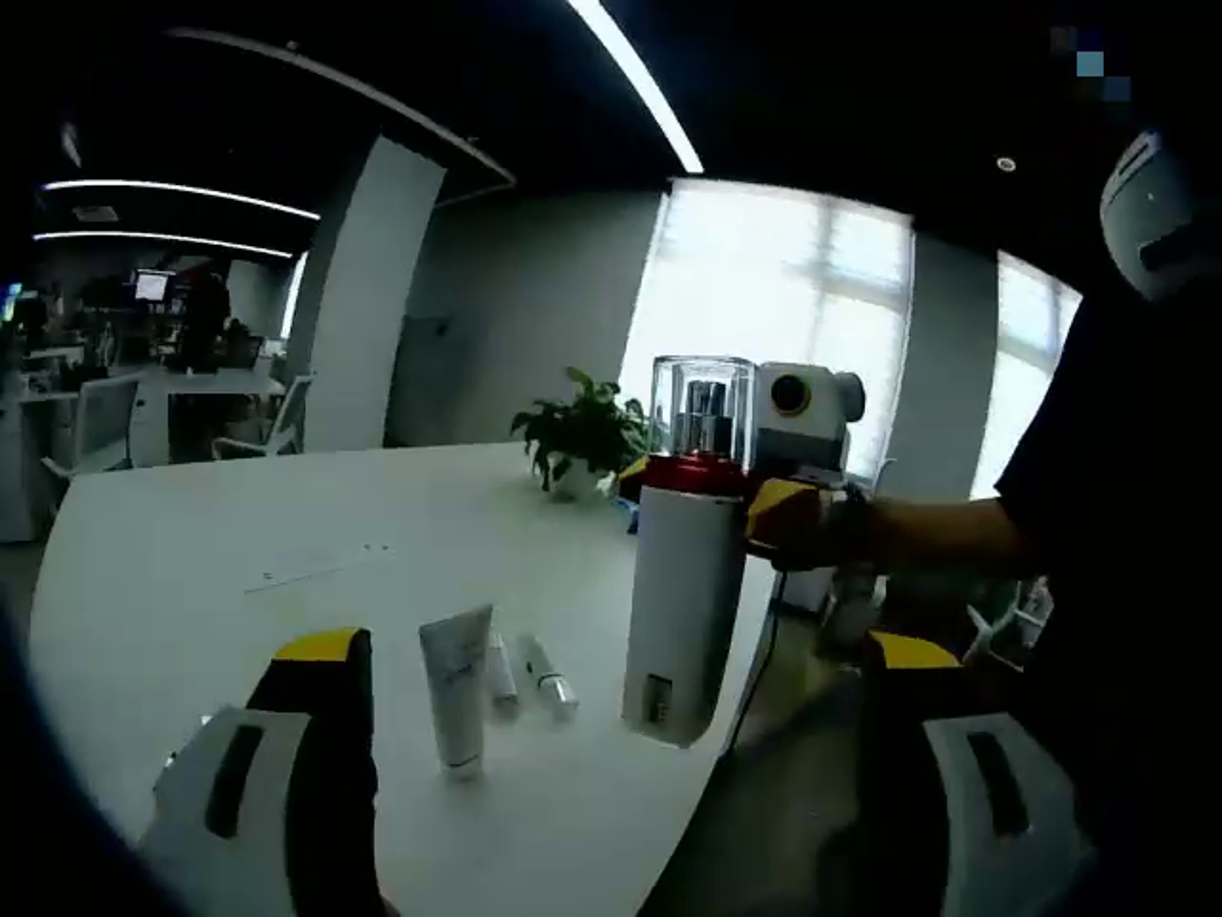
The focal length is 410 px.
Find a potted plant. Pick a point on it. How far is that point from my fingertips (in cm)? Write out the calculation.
Where the fingertips would meet: pixel (611, 614), depth: about 12.4 cm
Potted plant: pixel (581, 436), depth: about 107.0 cm
Forward = object depth - fingertip depth = 107.0 - 12.4 = 94.6 cm
Right of the fingertips: about -9.9 cm
Down from the fingertips: about -10.9 cm
Distance = sqrt(forward^2 + right^2 + down^2) = sqrt(94.6^2 + (-9.9)^2 + (-10.9)^2) = 95.7 cm
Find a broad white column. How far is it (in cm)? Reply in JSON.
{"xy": [363, 297], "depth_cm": 234.8}
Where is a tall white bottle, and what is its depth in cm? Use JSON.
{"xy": [682, 602], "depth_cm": 14.3}
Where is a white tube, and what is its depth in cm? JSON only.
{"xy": [457, 682], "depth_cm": 22.7}
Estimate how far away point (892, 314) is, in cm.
197.5
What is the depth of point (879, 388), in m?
2.06
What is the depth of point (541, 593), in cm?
61.8
